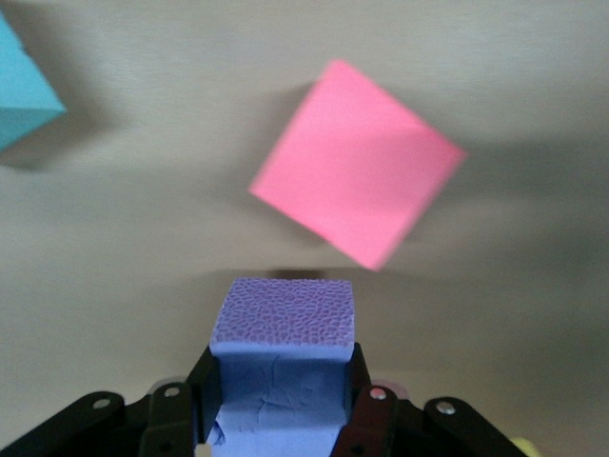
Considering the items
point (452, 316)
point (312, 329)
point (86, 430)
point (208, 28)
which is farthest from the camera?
point (452, 316)

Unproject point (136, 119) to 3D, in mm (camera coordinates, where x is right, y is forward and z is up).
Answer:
(-91, 194, 60)

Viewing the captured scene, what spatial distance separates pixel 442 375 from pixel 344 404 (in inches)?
4.96

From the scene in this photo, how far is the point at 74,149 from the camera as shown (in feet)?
0.651

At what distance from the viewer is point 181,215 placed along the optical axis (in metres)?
0.209

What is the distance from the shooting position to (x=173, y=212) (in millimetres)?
209

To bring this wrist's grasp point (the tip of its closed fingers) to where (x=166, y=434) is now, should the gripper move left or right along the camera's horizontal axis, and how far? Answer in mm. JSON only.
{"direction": "left", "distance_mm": 23}

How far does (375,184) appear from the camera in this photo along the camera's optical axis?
0.145m

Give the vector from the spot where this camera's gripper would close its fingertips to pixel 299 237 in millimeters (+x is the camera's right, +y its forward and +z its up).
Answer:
(6, 49, 59)

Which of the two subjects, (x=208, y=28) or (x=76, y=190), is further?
(x=76, y=190)

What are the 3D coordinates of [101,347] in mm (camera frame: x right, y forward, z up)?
(-132, 234, -74)

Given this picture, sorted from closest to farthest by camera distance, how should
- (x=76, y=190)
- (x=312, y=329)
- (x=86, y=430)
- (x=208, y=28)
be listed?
1. (x=86, y=430)
2. (x=312, y=329)
3. (x=208, y=28)
4. (x=76, y=190)

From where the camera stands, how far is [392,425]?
0.322 feet

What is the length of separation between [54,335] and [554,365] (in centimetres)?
32.2

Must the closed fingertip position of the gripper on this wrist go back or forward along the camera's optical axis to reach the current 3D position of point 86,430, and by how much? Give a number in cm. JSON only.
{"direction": "back", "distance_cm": 7.0}

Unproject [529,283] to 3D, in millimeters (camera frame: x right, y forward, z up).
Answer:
(135, 223, -31)

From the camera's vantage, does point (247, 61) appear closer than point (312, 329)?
No

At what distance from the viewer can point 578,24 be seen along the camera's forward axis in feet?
0.600

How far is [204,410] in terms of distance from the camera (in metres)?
0.123

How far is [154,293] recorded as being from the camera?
0.223m

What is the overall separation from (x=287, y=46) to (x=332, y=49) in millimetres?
23

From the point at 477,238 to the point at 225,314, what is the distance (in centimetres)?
14.9

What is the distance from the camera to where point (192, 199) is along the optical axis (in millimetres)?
207

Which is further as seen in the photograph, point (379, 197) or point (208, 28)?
point (208, 28)

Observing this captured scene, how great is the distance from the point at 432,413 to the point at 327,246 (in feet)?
0.397

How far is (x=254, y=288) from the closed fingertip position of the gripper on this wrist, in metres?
0.040

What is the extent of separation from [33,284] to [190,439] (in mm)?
193
